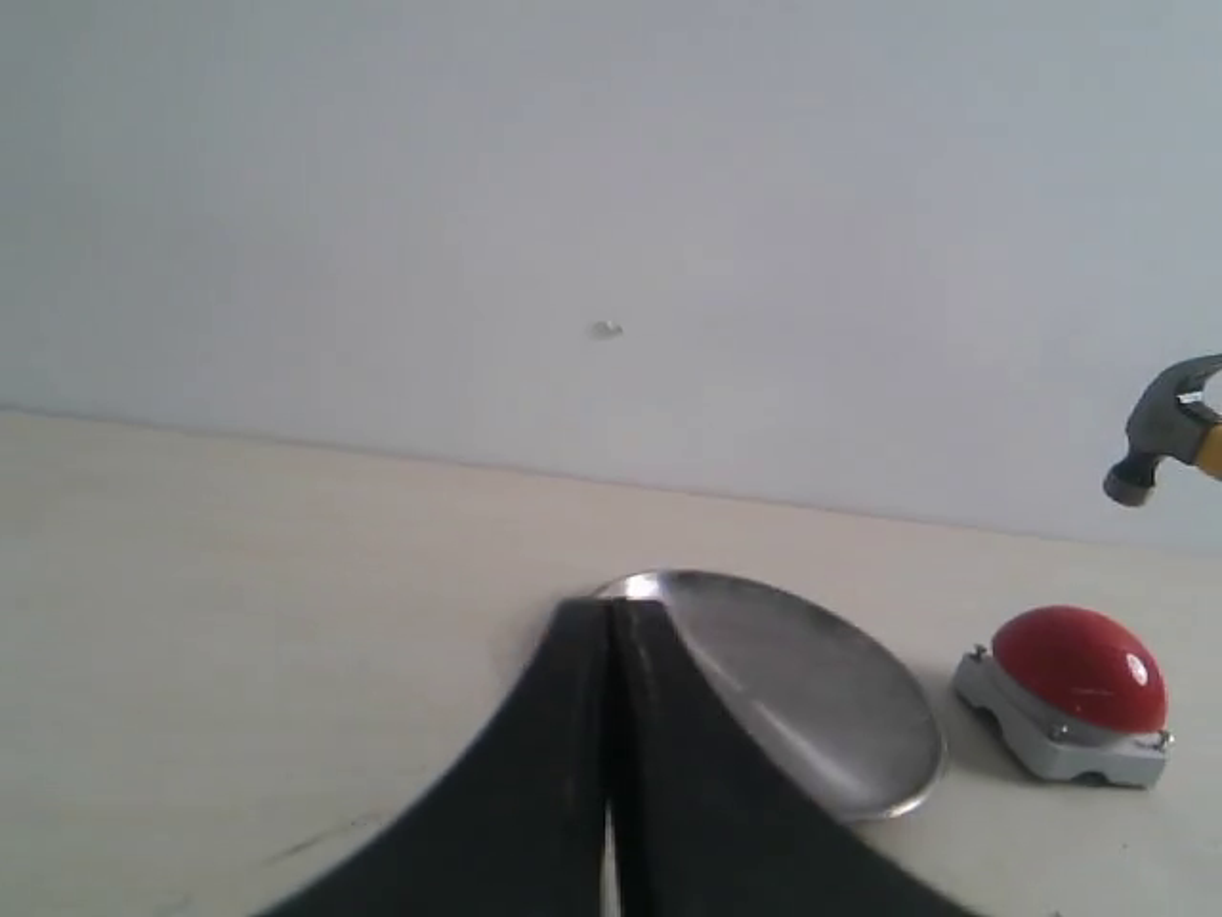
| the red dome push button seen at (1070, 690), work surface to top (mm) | 67 |
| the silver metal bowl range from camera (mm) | 513 |
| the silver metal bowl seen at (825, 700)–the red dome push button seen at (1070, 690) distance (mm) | 125 |
